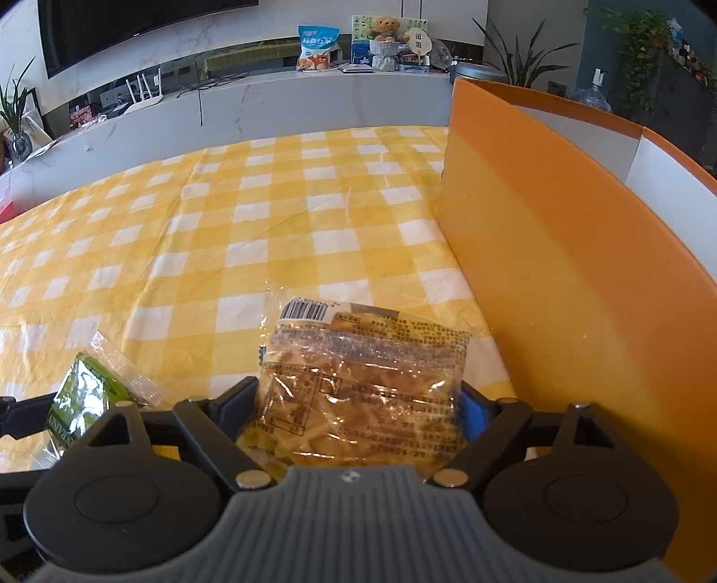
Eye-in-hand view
In this image, the depth of the spot at 278,84 is roughly 46.2in.
In this image, the depth of the spot at 403,416 is roughly 4.2in.
In this image, the depth of the spot at 151,121 is roughly 44.9in.
In this image, the depth of the spot at 232,128 is roughly 49.9in.
In this image, the depth of the spot at 196,136 is roughly 49.2in.
